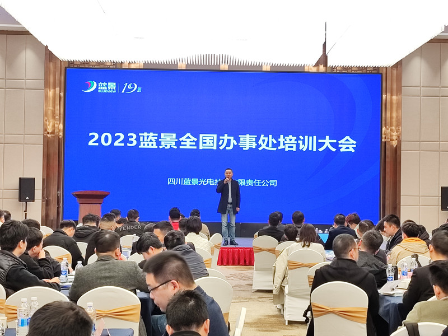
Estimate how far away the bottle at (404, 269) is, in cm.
298.0
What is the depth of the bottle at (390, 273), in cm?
273.0
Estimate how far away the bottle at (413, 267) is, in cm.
300.0
